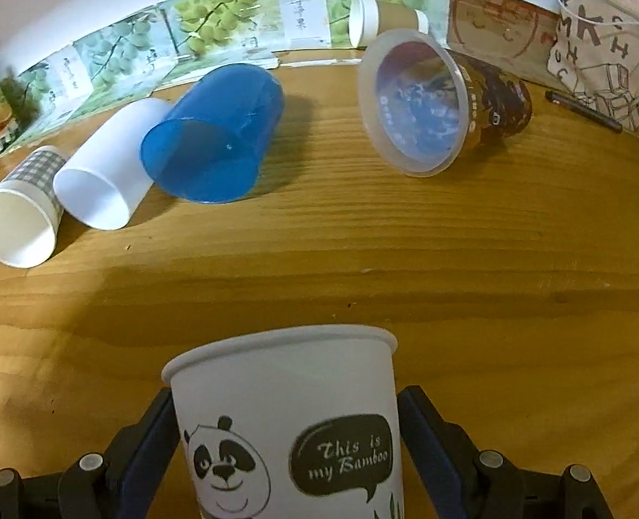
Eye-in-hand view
What's the difference between how far the small brown cup near (x=377, y=16) is and how far the white cup near (x=106, y=184) is from the camera in cm? A rough figure will do. Use a full sentence. The additional distance from the camera to the small brown cup near (x=377, y=16), beyond the white cup near (x=106, y=184), is 13 centimeters.
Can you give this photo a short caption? A gripper holds a white panda paper cup over a wooden table with other cups lying on their sides.
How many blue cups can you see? Just one
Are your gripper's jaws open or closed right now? Open, around a cup
